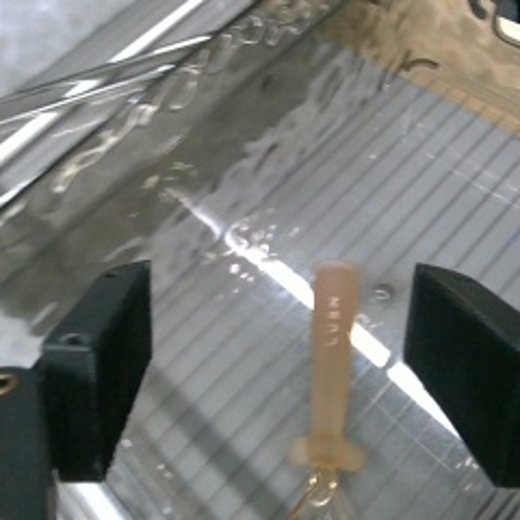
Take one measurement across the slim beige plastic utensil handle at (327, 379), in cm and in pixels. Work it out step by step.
Actual span ≈ 7.9 cm
Edges: (327, 263), (327, 466)
Apparent span = 466 - 263 = 203 px
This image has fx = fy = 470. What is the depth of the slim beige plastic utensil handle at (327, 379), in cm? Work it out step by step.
Distance = focal length × actual span / apparent span = 470 × 7.9 / 203 = 18.3 cm
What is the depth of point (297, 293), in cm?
20.9
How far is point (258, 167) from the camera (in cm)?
21.9
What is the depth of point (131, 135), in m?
0.175
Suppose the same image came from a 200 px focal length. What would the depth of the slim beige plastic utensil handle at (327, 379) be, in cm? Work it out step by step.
Distance = focal length × actual span / apparent span = 200 × 7.9 / 203 = 7.8 cm
